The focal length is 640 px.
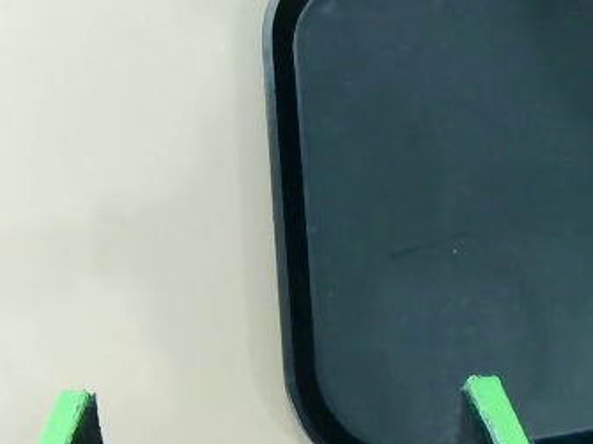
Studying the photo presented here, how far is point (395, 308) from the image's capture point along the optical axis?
0.944ft

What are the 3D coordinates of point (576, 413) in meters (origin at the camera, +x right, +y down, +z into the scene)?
(0.136, 0.092, 0.281)

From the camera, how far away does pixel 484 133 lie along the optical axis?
0.991ft

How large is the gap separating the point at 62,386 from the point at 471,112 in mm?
237

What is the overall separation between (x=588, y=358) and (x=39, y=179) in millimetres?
283

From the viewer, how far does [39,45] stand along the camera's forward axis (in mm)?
310

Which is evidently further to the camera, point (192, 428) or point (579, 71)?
point (579, 71)

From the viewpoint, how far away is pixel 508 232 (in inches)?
11.59

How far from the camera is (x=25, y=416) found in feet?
0.919

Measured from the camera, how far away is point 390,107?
303mm

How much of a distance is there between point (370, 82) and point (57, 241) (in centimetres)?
17.0

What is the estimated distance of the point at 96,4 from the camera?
0.314 metres

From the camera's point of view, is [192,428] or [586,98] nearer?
[192,428]

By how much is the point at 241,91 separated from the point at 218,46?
27 millimetres

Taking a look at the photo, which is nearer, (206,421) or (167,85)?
(206,421)

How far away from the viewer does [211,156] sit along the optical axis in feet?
0.990

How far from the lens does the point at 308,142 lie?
0.983ft

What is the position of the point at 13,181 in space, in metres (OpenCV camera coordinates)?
(-0.141, -0.020, 0.298)

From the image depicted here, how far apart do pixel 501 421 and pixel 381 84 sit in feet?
0.703

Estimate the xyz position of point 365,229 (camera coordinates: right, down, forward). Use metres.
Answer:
(0.032, 0.003, 0.294)

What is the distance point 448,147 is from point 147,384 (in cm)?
18.0
